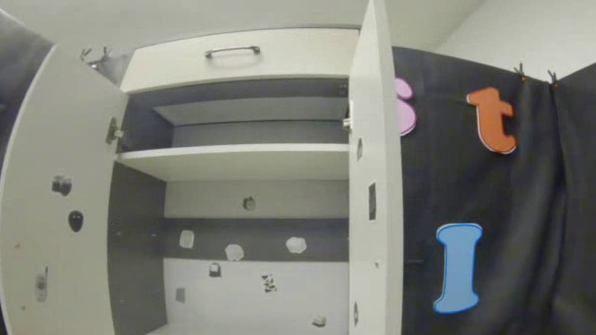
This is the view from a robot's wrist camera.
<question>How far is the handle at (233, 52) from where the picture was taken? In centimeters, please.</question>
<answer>Approximately 64.5 cm.</answer>
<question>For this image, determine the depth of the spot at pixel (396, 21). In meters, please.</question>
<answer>The camera is 2.435 m from the spot at pixel (396, 21).</answer>
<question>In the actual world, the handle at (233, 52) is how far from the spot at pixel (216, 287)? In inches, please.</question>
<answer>It's about 26.6 in.</answer>
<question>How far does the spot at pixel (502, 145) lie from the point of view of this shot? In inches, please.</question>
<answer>Roughly 37.7 in from the viewpoint.</answer>
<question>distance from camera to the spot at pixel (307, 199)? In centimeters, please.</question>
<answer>Roughly 84.7 cm from the viewpoint.</answer>
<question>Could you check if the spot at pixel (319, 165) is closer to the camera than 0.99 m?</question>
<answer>yes</answer>
